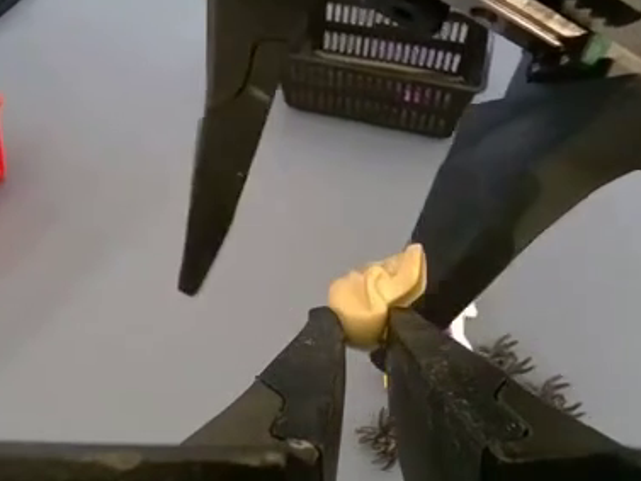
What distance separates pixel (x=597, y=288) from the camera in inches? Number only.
12.7

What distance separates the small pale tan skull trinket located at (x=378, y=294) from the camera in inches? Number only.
4.3

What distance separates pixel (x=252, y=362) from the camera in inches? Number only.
10.9

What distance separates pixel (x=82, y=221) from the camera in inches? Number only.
13.2

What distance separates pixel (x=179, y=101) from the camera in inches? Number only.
16.7

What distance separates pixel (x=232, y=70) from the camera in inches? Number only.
3.9

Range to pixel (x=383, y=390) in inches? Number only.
10.7

